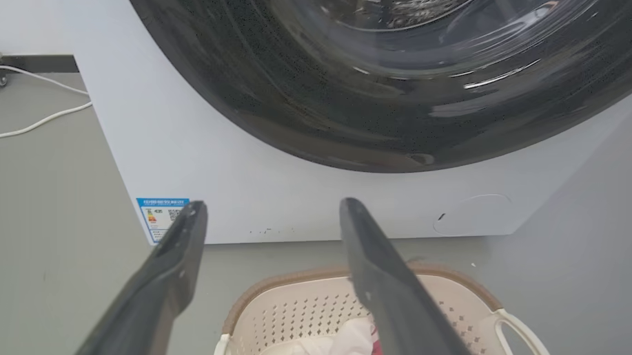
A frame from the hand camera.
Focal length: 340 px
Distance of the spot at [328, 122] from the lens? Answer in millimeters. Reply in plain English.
359 mm.
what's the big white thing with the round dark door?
a front-loading washer or dryer
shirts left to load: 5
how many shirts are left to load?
5 shirts
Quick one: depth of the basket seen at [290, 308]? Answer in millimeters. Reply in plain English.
425 mm, roughly.
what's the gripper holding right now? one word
nothing
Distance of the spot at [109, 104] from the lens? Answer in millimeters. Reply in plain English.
That's 331 mm.
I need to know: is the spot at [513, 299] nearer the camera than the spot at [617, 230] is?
yes
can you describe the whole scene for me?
a white front-loading laundry machine with a big dark round door stands on a grey floor. in front of it is a beige basket with some white and red items inside, and two dark gripper fingers reach in from the bottom. a thin white cable lies off to the left.
